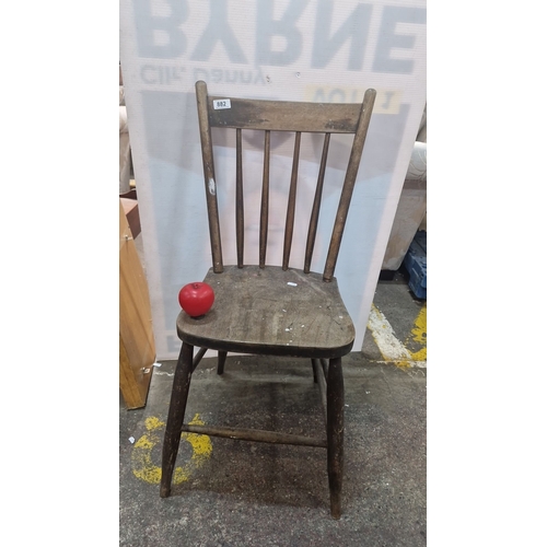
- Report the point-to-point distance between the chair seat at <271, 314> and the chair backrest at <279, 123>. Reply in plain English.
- The Euclidean distance from the chair seat at <271, 314> to the chair backrest at <279, 123> measures 17.9 inches.
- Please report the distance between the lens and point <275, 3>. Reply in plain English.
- The depth of point <275, 3> is 37.5 inches.
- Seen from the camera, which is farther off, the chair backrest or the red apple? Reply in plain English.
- Between the red apple and the chair backrest, the one that lies farther from the camera is the chair backrest.
